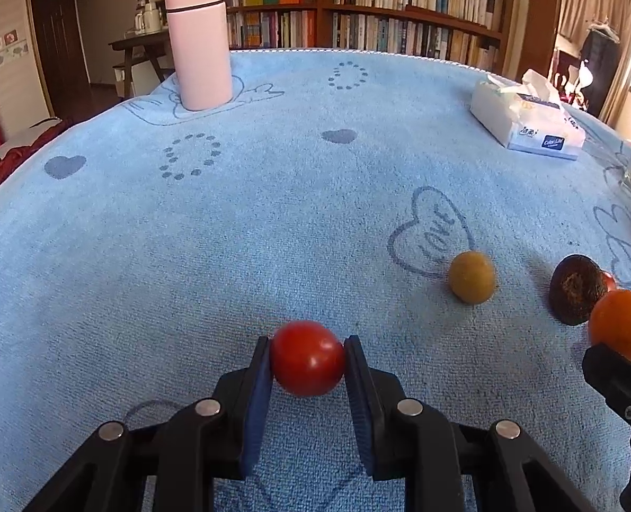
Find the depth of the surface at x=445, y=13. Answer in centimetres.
92.8 cm.
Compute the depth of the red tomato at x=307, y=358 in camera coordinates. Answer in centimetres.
Somewhere near 10.4 cm.
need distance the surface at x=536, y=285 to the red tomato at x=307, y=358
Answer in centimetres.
Straight line: 15.7 cm.
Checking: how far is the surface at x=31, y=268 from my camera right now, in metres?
Approximately 0.132 m.
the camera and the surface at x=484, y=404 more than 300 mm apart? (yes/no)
No.
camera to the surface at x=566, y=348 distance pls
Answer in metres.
I'd estimate 0.139 m.
